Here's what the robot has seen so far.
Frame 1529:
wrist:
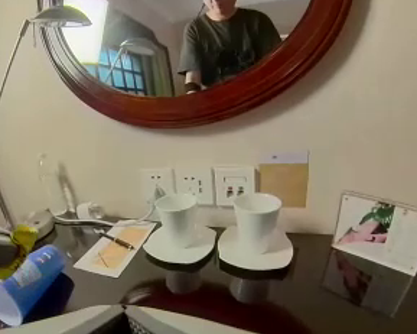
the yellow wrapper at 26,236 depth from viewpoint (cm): 13.0
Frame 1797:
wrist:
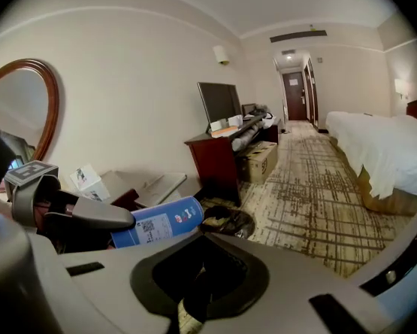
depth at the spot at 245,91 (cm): 210.5
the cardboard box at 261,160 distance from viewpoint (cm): 110.6
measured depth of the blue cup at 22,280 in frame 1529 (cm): 21.5
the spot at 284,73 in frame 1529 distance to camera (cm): 40.6
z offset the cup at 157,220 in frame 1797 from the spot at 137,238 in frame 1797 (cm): 3.2
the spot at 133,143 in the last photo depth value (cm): 68.3
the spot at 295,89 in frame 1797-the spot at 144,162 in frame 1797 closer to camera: spot at 144,162 in frame 1797
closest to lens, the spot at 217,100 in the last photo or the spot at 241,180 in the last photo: spot at 217,100 in the last photo
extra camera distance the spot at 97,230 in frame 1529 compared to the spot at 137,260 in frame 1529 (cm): 11.0
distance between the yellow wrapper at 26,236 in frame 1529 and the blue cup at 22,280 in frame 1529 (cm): 18.8
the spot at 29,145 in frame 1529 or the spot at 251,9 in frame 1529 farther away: spot at 29,145 in frame 1529
